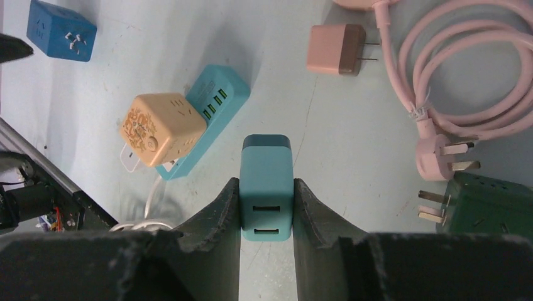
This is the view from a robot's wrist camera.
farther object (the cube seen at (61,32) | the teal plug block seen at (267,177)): The cube
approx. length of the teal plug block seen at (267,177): 5 centimetres
